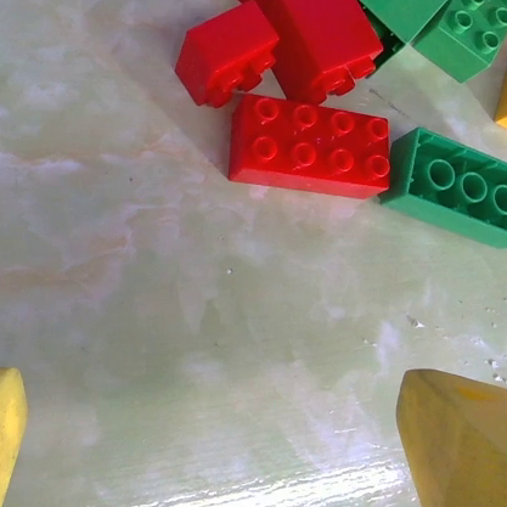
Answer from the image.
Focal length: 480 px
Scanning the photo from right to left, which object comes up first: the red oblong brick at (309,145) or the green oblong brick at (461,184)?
the green oblong brick
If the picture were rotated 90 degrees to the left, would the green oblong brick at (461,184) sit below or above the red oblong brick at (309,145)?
above
